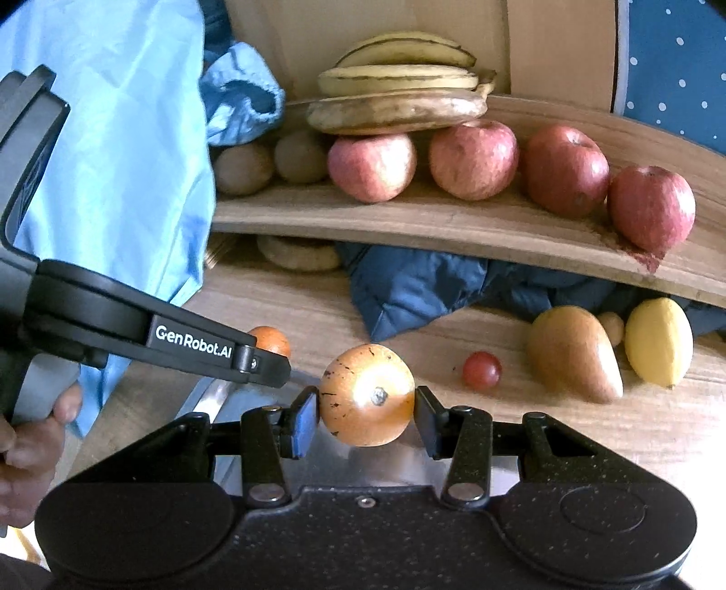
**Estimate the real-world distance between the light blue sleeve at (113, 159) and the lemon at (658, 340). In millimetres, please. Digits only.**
432

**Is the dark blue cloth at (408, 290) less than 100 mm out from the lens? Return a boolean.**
False

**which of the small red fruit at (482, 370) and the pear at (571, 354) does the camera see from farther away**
small red fruit

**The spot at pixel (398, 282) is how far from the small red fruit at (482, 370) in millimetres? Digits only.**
83

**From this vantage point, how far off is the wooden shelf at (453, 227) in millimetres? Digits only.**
217

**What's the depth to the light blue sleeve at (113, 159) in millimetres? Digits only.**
208

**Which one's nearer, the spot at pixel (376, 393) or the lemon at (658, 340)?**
spot at pixel (376, 393)

